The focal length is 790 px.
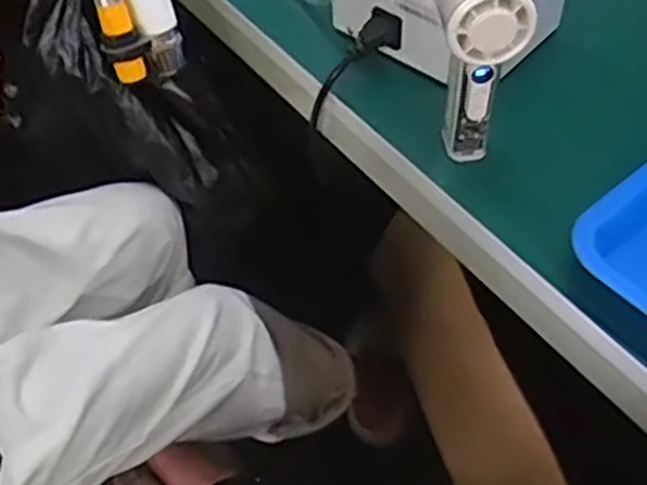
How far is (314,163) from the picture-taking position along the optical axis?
1.003 m

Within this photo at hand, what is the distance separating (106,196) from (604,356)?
0.571 m

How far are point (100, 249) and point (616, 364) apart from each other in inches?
22.78

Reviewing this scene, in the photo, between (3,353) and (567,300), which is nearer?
(567,300)

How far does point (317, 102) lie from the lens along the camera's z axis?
0.668 metres

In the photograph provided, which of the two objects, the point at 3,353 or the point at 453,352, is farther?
the point at 453,352

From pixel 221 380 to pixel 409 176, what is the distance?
0.399 meters

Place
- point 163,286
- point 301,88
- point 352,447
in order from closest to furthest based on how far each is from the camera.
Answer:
point 301,88 < point 163,286 < point 352,447

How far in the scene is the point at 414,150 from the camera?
593 millimetres

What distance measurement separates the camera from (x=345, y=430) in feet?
4.017

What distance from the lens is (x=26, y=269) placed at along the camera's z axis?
838 millimetres

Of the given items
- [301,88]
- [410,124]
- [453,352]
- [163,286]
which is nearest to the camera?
[410,124]

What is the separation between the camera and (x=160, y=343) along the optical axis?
830 millimetres

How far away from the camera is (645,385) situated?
486 millimetres

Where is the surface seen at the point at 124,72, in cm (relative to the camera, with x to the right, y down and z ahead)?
(-12.4, -10.7, 49.3)

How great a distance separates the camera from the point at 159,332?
0.832m

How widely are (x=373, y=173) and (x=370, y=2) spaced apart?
14.1cm

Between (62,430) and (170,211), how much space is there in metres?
0.312

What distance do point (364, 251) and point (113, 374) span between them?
15.88 inches

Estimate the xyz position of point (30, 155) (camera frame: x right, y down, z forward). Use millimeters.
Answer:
(-341, -102, 933)

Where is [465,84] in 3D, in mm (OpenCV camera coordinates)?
(99, -110, 540)

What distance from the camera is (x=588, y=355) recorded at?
52.1 cm

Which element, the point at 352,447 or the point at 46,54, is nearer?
the point at 46,54
